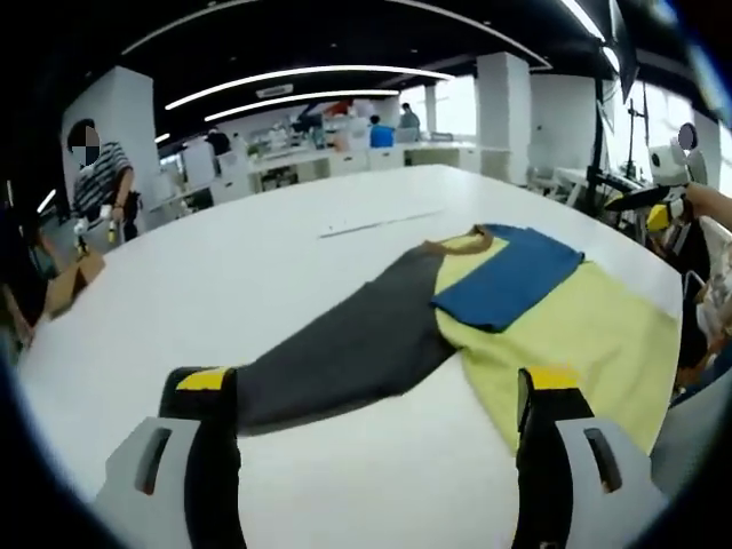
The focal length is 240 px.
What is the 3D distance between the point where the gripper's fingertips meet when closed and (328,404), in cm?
8.3

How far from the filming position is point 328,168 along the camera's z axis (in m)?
2.26

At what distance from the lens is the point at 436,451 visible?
133 millimetres

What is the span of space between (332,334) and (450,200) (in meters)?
0.51

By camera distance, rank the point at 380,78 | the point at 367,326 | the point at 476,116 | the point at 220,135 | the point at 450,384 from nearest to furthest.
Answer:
the point at 450,384
the point at 367,326
the point at 220,135
the point at 476,116
the point at 380,78

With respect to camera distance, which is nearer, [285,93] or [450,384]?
[450,384]

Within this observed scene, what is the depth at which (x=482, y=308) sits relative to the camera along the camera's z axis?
0.25 meters

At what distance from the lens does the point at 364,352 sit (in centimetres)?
21.8

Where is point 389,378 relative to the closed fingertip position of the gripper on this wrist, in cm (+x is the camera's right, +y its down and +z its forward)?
(1.4, 4.1, 6.8)

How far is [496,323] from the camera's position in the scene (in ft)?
0.73

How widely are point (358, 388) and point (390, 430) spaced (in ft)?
0.15

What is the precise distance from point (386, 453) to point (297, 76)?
6.42 meters

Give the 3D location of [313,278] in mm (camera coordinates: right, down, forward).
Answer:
(-87, 12, 333)

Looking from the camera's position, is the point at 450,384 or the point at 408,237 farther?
the point at 408,237

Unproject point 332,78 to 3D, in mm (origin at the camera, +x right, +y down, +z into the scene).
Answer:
(-1110, -4857, 4682)

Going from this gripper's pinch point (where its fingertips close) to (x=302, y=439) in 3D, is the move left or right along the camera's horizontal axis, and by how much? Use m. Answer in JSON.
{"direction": "left", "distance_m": 0.053}

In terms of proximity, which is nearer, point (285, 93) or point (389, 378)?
point (389, 378)

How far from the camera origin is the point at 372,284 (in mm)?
310

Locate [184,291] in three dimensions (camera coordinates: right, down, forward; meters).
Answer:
(-0.331, 0.036, 0.324)

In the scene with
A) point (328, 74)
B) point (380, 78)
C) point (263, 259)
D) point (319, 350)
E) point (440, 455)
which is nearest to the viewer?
point (440, 455)

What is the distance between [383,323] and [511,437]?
0.552 ft

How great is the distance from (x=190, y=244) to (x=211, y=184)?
1740mm

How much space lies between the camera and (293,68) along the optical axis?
3291 millimetres

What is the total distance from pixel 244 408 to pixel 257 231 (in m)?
0.44

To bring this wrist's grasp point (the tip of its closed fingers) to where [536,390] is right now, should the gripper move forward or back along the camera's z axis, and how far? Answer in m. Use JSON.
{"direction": "back", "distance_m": 0.047}

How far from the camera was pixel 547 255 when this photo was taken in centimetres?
32.8

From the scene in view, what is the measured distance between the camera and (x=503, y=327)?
0.22m
